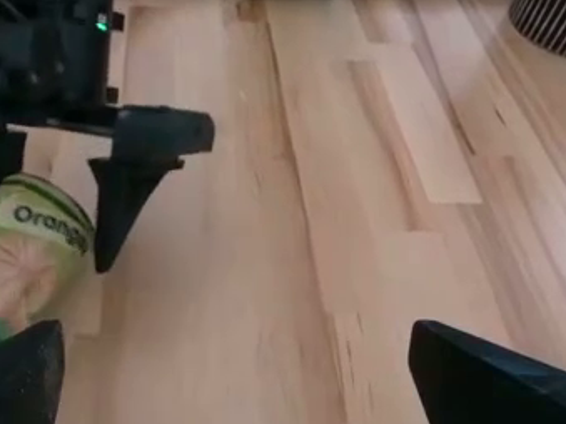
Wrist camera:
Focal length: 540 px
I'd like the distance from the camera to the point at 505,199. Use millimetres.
about 434 millimetres
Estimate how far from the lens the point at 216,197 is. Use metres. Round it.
about 0.39 metres
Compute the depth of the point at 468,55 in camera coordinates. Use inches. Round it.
about 22 inches
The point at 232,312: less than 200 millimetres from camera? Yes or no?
no
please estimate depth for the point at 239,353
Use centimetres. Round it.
about 31 centimetres
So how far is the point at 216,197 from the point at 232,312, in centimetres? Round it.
about 9 centimetres
